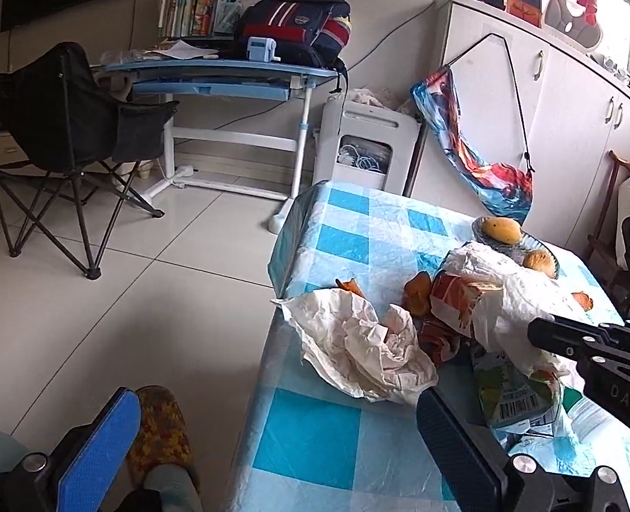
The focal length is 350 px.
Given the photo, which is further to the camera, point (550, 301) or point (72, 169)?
point (72, 169)

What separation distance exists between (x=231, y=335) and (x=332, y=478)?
670mm

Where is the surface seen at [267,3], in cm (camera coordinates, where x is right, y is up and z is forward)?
(-12.1, 81.8, 88.3)

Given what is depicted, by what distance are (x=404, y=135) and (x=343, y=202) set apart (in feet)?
2.840

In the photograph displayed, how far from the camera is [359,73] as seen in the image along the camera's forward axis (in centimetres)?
126.8

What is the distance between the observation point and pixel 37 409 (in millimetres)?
479

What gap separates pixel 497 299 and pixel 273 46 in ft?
3.038

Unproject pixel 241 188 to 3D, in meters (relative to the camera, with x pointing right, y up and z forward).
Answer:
(-0.305, 0.288, 1.419)

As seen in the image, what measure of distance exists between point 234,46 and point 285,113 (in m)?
0.437

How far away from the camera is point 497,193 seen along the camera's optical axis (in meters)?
1.138

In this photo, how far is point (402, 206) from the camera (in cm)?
46.8

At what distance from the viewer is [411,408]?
0.198m

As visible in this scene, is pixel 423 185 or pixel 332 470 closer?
pixel 332 470

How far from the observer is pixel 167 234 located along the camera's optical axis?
1.086 m

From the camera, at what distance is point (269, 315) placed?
864 millimetres

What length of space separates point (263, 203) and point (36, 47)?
1775 mm

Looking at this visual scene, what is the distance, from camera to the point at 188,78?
0.981 meters

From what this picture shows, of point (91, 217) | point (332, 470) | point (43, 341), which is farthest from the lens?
point (91, 217)

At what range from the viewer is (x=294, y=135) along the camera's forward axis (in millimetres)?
1387

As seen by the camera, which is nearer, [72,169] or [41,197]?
[72,169]

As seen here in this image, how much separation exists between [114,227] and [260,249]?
537 millimetres

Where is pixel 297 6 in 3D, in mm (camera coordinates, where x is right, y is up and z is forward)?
(-26, 784, 871)

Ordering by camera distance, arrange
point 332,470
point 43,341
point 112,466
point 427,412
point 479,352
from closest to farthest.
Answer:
point 112,466, point 427,412, point 332,470, point 479,352, point 43,341
